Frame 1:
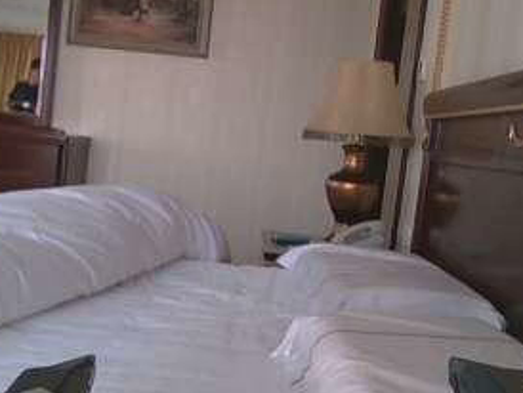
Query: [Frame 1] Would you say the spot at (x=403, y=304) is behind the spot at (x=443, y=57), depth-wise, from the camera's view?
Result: no
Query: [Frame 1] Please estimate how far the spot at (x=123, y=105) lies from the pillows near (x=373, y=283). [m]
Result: 2.78m
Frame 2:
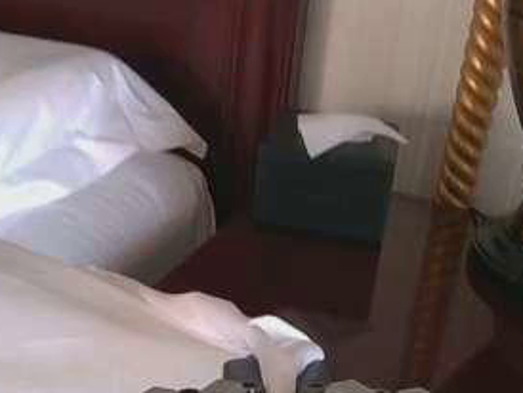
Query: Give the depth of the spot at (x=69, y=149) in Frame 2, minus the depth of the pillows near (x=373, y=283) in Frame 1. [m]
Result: -0.95m
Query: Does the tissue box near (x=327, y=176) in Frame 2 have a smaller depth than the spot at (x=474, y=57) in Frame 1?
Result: yes
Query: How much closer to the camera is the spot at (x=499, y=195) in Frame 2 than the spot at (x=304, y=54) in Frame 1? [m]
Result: 3.26m
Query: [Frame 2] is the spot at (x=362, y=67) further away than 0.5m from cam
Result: yes
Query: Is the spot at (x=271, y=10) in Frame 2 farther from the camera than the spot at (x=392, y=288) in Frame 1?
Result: no
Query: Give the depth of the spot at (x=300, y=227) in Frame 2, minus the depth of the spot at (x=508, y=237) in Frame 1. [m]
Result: -0.88m
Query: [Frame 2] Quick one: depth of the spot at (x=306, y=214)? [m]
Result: 0.79m
